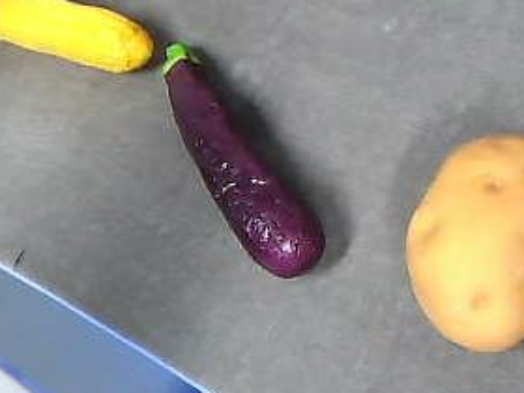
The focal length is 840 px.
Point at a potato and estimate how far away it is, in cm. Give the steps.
Location: (489, 240)
Endpoints: (456, 342), (512, 134)
Apparent size = √((512 − 456)² + (342 − 134)²) = 215 px
Physical size ≈ 9.2 cm
Distance = focal length × physical size ÷ apparent size = 840 × 9.2 ÷ 215 = 35.9 cm
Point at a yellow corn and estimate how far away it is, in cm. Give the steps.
Location: (66, 25)
Endpoints: (57, 56), (74, 3)
Apparent size = √((74 − 57)² + (56 − 3)²) = 56 px
Physical size ≈ 3.5 cm
Distance = focal length × physical size ÷ apparent size = 840 × 3.5 ÷ 56 = 52.5 cm
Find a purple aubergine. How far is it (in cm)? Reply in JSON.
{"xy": [242, 171], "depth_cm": 42.2}
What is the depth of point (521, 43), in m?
0.437
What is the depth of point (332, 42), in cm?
47.9
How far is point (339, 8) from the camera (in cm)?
48.8
